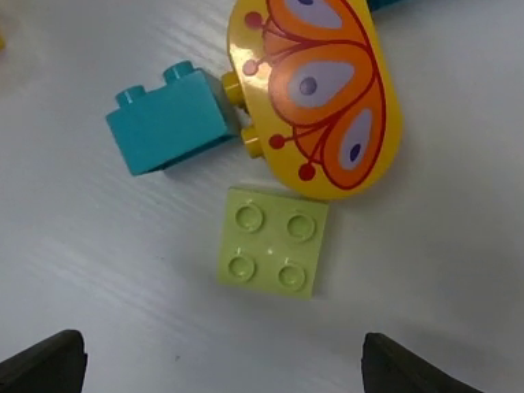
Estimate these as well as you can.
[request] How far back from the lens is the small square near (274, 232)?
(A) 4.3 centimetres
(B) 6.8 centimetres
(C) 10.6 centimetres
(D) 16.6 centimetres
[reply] D
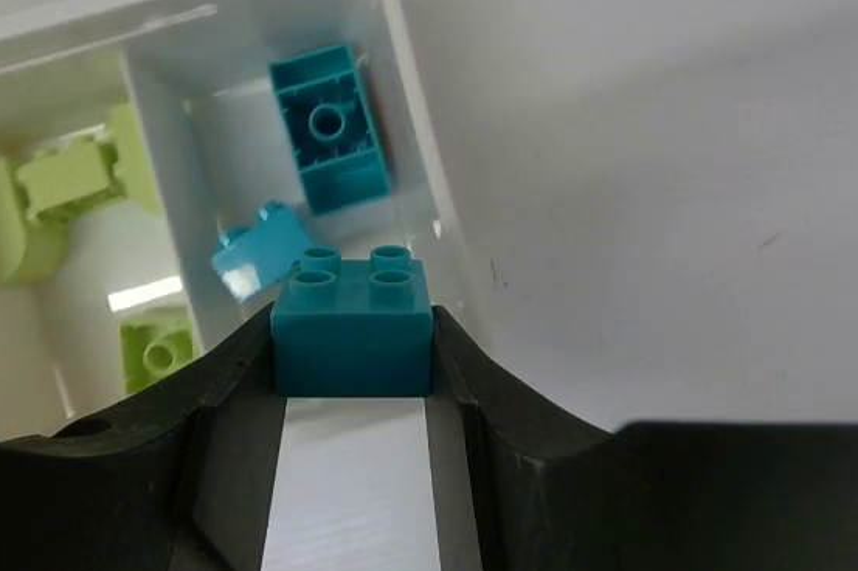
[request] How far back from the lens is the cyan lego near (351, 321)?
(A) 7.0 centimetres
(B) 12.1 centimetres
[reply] B
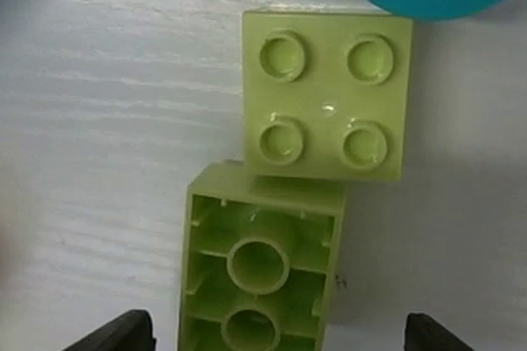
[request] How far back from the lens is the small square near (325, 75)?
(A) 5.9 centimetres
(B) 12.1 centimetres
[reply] B
